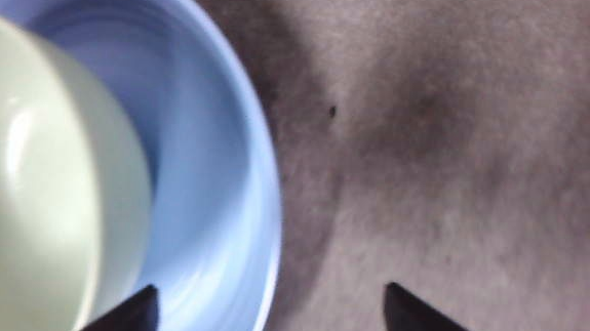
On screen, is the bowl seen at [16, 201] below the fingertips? no
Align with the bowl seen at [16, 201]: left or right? left
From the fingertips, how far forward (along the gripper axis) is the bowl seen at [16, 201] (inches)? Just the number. 4.0
